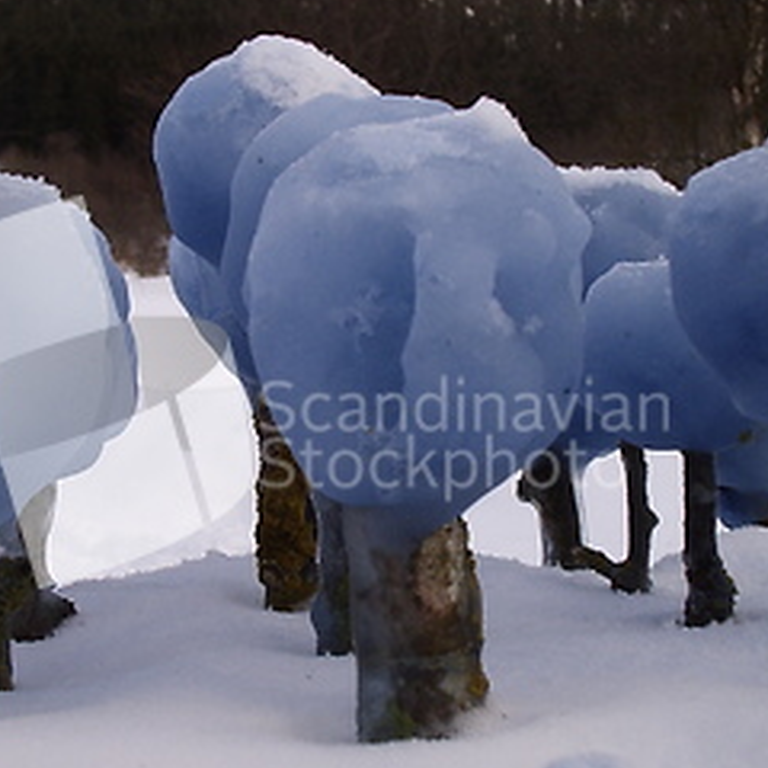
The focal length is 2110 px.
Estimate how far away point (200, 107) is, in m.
2.326
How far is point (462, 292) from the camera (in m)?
1.801
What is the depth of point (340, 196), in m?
1.845
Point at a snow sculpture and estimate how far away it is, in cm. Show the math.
Position in the image: (414, 369)
Edges: (408, 734), (427, 120)
Span in pixels = sqrt((427 - 408)^2 + (734 - 120)^2) = 614 px
Real span ≈ 53.8 cm
Distance = focal length * real span / span in pixels = 2110 * 53.8 / 614 = 184.9 cm
